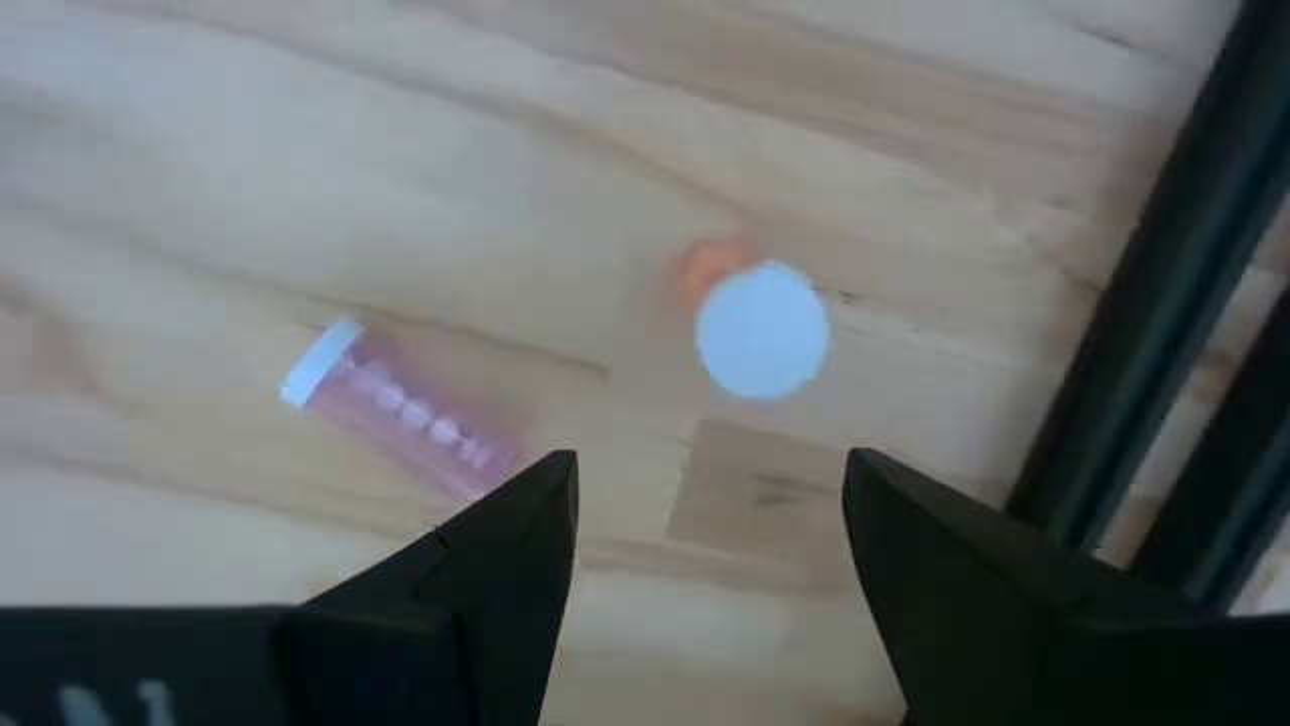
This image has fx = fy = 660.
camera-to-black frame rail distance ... 179 millimetres.
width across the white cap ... 26 millimetres.
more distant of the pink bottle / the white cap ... The pink bottle.
